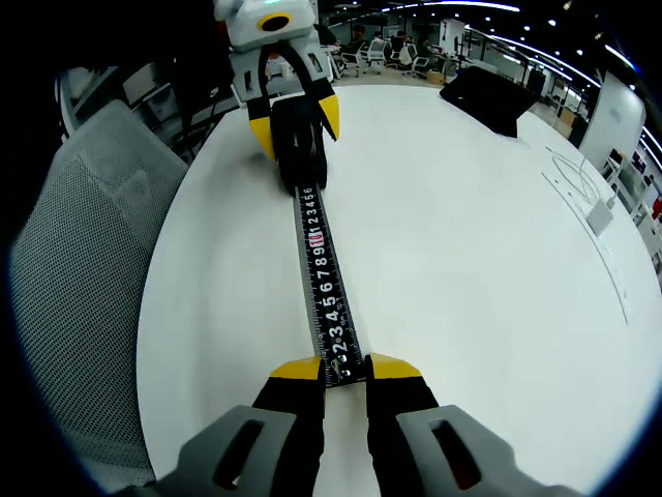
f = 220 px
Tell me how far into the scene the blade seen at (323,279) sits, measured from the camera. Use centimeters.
It's about 14.7 cm away.
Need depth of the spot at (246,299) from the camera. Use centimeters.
Looks like 15.1 cm.
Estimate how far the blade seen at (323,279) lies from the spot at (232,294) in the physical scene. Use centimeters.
Best guess: 7.3 cm.
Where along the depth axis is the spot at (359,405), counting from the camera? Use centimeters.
It's about 10.8 cm away.
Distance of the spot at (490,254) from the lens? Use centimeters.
I'd estimate 15.8 cm.
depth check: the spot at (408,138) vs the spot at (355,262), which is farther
Farther: the spot at (408,138)
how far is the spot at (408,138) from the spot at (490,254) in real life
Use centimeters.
~19.9 cm
